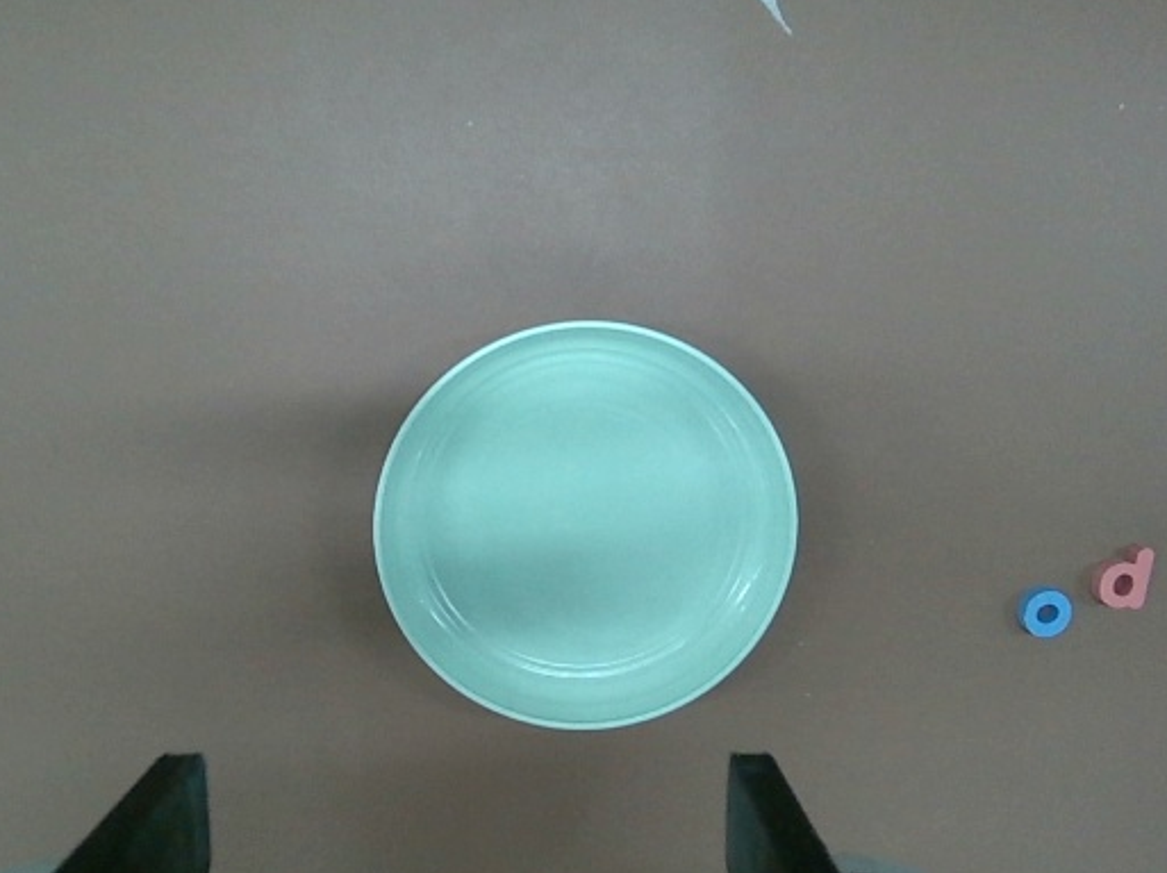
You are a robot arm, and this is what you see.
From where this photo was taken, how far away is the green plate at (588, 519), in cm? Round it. ~43cm.
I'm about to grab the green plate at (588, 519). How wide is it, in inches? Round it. ~8in.
